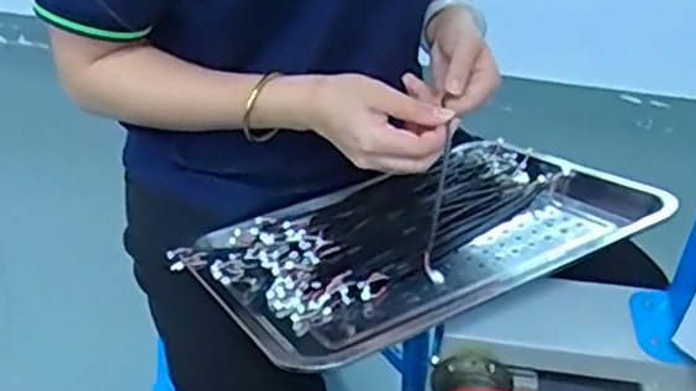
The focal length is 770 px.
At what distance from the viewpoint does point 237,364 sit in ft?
2.381

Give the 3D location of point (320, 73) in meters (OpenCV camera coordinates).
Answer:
(-0.025, -0.109, 0.687)

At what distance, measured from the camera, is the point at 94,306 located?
1.305 meters

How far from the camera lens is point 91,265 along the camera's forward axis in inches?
52.91

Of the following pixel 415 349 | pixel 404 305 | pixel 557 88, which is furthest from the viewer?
pixel 557 88

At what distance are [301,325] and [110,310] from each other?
2.513 ft

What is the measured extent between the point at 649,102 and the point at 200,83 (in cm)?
160.8

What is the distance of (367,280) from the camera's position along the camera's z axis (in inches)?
25.68

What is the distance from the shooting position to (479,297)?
2.049 ft

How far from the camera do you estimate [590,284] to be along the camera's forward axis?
26.38 inches

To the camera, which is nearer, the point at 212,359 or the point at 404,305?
the point at 404,305

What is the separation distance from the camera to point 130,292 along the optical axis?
1305 mm

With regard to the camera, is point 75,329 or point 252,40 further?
point 75,329

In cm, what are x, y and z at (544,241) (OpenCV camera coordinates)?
(18.2, 4.2, 71.8)

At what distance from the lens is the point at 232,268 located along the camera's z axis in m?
0.703

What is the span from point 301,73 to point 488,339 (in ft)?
0.914

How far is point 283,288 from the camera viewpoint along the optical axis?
0.673 m

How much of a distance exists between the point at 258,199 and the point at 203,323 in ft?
0.458

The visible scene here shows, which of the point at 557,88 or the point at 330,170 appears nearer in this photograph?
the point at 330,170

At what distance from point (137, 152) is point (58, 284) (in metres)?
0.611

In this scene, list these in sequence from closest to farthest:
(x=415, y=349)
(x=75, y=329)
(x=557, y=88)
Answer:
1. (x=415, y=349)
2. (x=75, y=329)
3. (x=557, y=88)

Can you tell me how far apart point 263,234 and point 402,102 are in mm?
190

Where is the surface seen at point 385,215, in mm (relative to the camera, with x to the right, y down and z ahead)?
(35, 18, 723)
